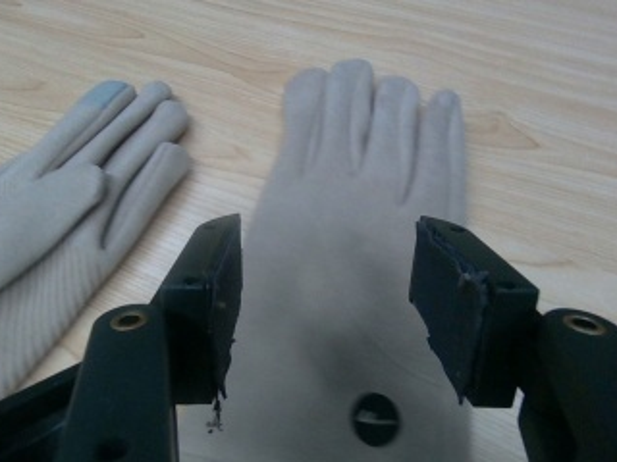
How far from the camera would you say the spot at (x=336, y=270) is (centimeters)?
15.0 centimeters.
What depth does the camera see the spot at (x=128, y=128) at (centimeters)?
19.1 centimeters.
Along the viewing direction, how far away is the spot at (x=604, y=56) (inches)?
9.8 inches.
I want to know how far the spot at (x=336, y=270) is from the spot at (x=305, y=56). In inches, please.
5.9 inches.
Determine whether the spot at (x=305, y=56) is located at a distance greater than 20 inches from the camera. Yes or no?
No.
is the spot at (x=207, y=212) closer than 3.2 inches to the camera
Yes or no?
No.
